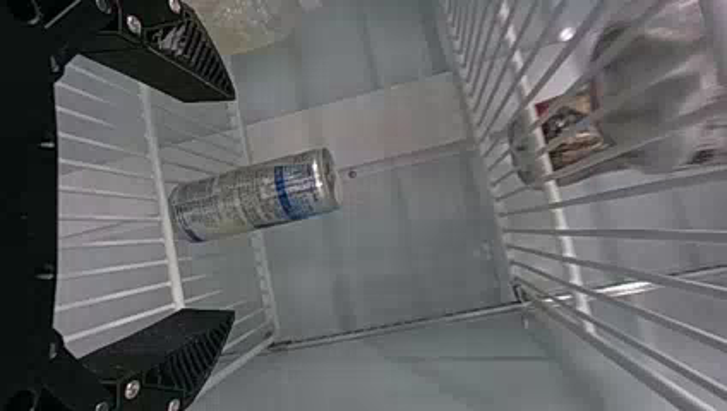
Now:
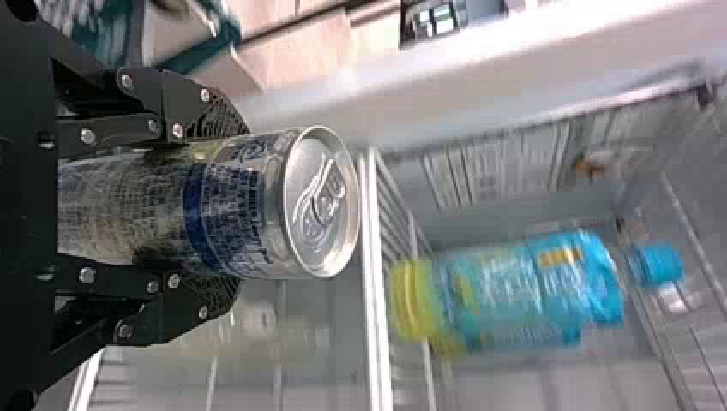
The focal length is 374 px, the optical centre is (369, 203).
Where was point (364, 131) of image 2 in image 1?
out of view
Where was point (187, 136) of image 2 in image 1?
moved
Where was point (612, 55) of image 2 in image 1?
out of view
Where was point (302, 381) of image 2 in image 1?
[268, 115]
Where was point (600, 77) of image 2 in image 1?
out of view
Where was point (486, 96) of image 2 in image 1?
out of view
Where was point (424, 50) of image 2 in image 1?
out of view
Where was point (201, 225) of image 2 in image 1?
moved
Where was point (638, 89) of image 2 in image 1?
out of view
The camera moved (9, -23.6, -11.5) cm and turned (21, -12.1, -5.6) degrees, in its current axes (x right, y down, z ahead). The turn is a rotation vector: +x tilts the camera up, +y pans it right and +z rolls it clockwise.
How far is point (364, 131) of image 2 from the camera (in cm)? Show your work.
Match in image 1: out of view, so can't triangulate
Depth by eye: about 34.4 cm
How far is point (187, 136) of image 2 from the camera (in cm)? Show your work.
Match in image 1: it moved, so can't triangulate
Depth by eye: about 14.1 cm
